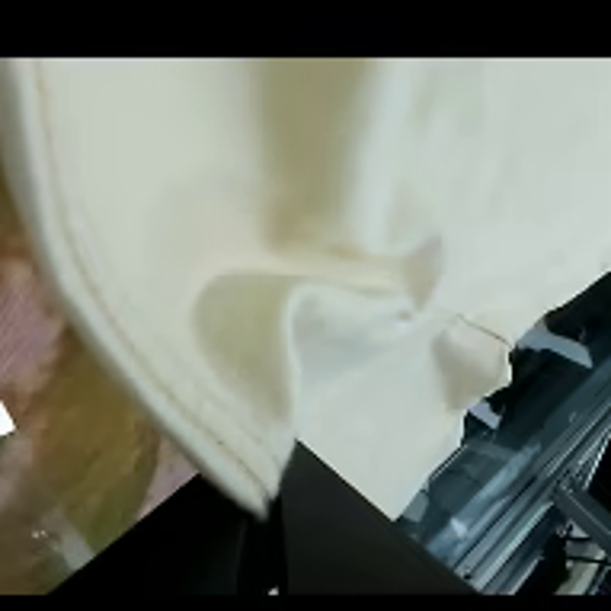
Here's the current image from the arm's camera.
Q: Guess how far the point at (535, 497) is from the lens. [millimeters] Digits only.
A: 644
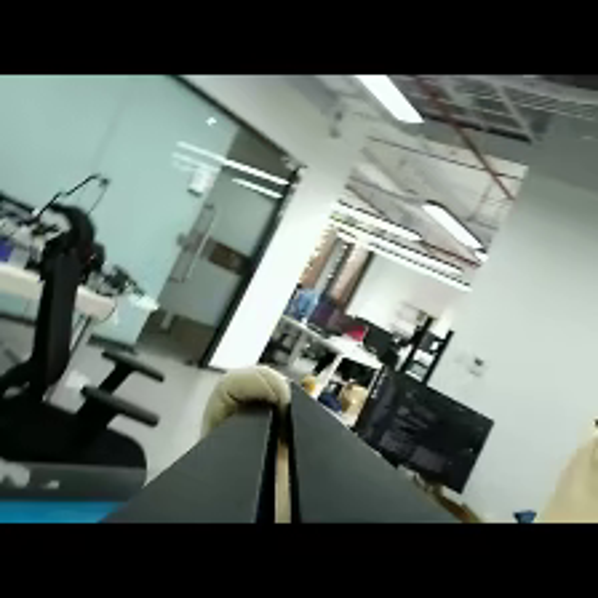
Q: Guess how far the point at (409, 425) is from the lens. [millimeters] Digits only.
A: 3117
